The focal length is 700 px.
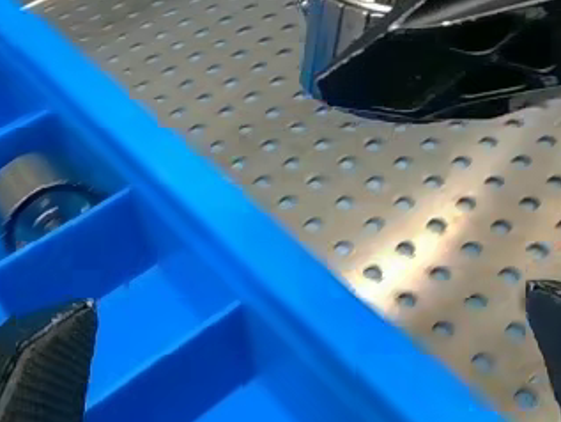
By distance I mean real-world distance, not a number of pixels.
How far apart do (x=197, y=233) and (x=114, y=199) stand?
0.043 m

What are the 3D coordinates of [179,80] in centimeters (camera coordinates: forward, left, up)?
(31.7, 4.6, 5.9)

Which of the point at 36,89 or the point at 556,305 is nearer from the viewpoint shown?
the point at 556,305

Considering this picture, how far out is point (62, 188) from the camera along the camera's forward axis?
0.219 m

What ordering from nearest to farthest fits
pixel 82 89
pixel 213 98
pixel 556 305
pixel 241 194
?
1. pixel 556 305
2. pixel 241 194
3. pixel 82 89
4. pixel 213 98

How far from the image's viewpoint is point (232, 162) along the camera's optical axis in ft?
0.904

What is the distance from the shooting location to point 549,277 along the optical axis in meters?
0.227

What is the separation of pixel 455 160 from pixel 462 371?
0.094 m

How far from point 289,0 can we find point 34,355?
1.004 ft

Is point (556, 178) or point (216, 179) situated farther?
point (556, 178)

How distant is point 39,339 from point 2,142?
0.174 meters

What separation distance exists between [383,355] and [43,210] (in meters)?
0.127

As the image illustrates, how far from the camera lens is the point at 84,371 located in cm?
9.8

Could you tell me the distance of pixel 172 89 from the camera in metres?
0.313

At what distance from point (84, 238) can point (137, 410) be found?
60 mm

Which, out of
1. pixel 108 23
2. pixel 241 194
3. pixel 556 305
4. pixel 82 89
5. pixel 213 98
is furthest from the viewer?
pixel 108 23

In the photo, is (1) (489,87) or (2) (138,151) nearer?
(1) (489,87)

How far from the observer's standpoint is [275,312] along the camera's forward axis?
16.1 cm

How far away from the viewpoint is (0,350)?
8.0 cm

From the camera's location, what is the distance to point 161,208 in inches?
7.76

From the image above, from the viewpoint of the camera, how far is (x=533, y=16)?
0.313ft

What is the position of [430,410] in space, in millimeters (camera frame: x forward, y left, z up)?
(133, -29, -38)

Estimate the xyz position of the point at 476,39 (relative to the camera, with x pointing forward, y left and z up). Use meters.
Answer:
(0.099, -0.027, 0.024)
